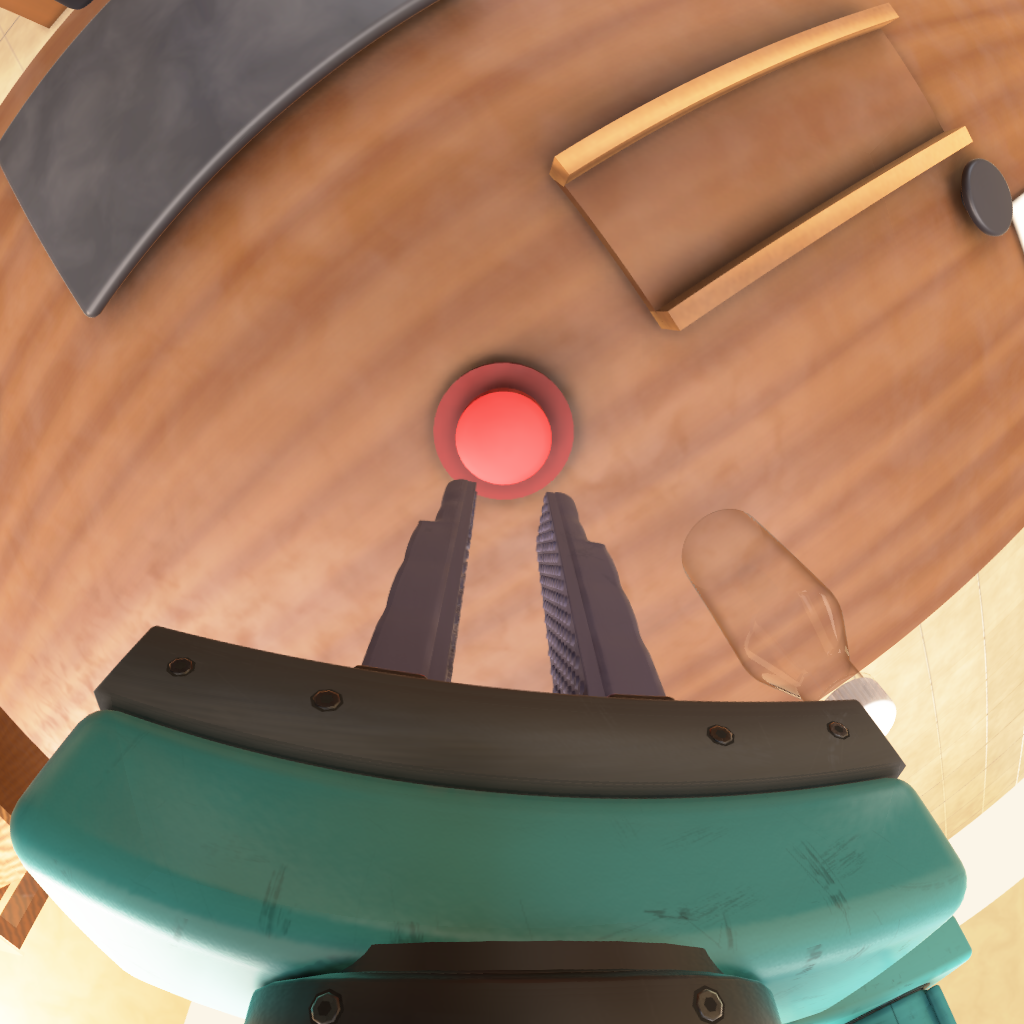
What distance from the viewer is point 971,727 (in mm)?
1648

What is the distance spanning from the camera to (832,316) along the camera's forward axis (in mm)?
280

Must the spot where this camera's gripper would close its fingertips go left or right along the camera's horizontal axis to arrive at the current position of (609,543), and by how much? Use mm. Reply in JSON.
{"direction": "right", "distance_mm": 64}

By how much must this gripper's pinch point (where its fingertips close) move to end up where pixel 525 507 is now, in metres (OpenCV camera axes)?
(0.010, -0.004, 0.116)

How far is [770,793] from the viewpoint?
62 millimetres

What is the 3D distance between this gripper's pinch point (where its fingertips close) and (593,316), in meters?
0.143

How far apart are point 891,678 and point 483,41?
204.9cm

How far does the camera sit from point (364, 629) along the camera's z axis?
14.02 inches

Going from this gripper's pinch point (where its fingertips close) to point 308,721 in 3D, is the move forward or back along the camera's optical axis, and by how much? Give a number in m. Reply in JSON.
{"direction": "back", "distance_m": 0.145}

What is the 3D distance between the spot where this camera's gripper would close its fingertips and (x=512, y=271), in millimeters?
150

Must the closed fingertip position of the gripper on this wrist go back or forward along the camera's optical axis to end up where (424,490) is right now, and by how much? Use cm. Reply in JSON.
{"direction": "forward", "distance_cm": 11.2}

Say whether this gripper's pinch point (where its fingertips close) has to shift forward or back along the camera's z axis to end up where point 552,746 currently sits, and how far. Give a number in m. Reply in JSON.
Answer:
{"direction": "back", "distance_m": 0.141}

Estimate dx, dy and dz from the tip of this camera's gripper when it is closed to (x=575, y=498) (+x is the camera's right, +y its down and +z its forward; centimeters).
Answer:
(4.1, -0.9, 11.5)

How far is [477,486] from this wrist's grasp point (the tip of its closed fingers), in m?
0.104

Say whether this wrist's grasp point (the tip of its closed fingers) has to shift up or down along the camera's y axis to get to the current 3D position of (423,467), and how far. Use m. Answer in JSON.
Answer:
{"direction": "up", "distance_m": 0.028}

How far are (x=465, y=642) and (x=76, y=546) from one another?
1.091 ft

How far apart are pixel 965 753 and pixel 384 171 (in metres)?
3.042

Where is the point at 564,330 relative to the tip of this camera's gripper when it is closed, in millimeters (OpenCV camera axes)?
(32, -104, 78)

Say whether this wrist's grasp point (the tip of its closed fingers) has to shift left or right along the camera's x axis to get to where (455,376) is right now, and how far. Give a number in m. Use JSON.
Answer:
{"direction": "left", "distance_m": 0.030}

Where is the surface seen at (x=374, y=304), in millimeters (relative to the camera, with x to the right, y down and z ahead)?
(-78, -118, 279)
